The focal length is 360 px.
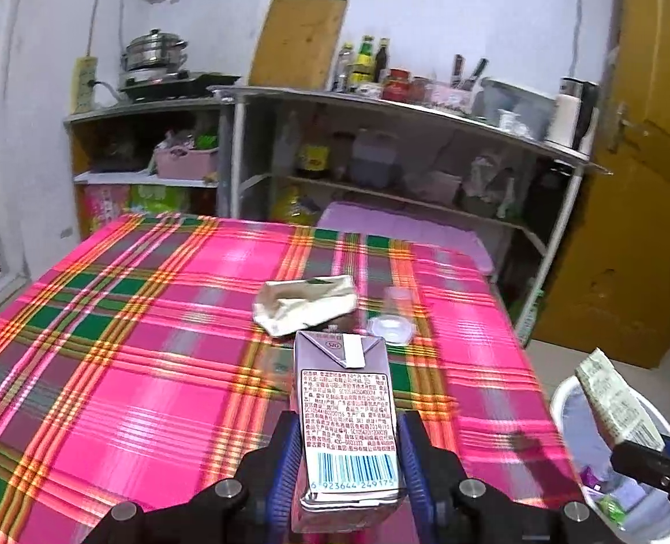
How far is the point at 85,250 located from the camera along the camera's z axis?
16.53 inches

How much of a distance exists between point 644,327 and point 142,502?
1.72 m

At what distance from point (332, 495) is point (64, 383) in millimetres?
262

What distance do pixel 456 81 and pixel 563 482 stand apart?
136.8 cm

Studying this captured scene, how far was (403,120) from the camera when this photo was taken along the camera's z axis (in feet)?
4.12

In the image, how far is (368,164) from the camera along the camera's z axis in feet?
4.08

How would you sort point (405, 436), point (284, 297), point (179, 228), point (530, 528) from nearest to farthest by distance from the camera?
point (530, 528), point (405, 436), point (284, 297), point (179, 228)

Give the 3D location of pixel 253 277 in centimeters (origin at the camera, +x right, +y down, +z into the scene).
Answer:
(-9.2, 0.5, 39.7)

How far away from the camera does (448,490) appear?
69mm

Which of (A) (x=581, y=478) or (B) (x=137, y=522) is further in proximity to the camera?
(A) (x=581, y=478)

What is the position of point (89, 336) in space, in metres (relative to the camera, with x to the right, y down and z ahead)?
(-0.234, 0.051, 0.273)

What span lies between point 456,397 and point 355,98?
33.02 inches

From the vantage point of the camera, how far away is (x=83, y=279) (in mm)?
355

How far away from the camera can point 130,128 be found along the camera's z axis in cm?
111.7

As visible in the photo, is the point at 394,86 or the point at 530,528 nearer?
the point at 530,528

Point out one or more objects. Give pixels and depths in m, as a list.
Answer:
- carton (345, 421): 0.110 m

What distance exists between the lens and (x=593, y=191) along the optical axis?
943 millimetres

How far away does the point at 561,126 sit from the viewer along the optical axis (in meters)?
0.81
